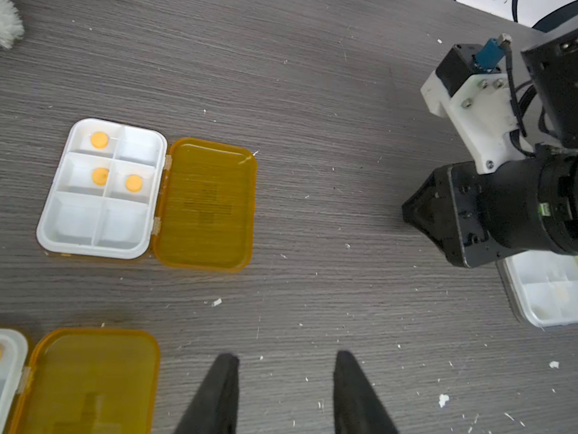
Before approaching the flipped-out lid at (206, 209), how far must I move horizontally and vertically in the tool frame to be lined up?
left: 55 millimeters; down: 52 millimeters
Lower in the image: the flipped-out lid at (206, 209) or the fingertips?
the fingertips
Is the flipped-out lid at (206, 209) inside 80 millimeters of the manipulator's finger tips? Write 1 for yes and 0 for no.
0
